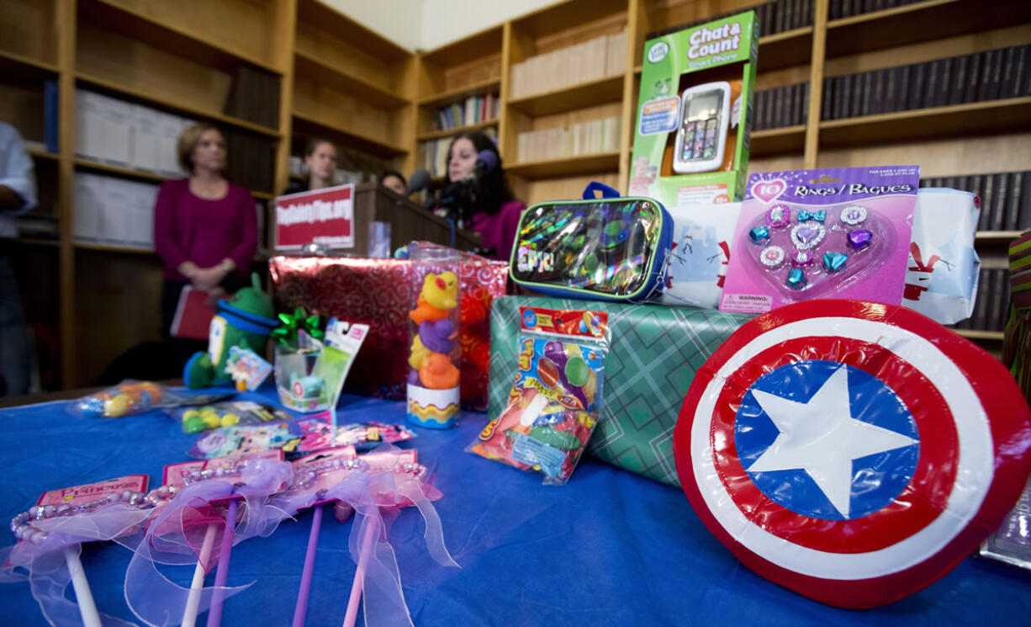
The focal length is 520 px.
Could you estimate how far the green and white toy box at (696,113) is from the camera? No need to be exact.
666 millimeters.
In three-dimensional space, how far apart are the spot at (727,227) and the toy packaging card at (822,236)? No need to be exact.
That's roughly 92 millimeters.
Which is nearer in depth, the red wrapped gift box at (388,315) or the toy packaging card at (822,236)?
The toy packaging card is nearer.
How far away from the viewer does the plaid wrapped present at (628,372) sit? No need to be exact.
Around 521 millimeters.
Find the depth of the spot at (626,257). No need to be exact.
Roughly 569 millimeters from the viewpoint.
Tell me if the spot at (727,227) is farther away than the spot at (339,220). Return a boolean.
False
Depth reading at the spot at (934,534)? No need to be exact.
Around 320 millimeters.
